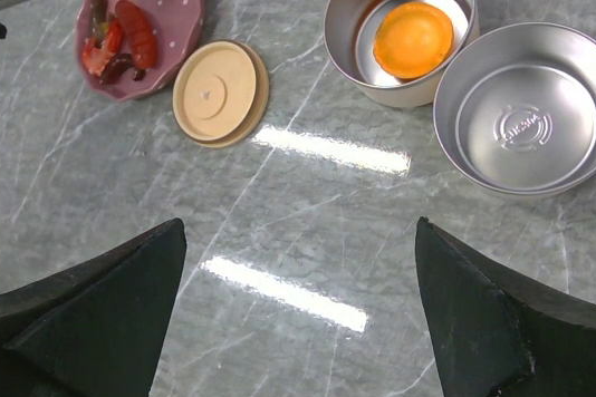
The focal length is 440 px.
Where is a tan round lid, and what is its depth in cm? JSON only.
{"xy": [217, 83], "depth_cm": 45.5}
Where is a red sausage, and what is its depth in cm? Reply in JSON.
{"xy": [134, 22], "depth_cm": 48.6}
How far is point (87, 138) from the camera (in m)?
0.55
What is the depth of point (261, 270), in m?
0.42
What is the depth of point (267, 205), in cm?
42.6
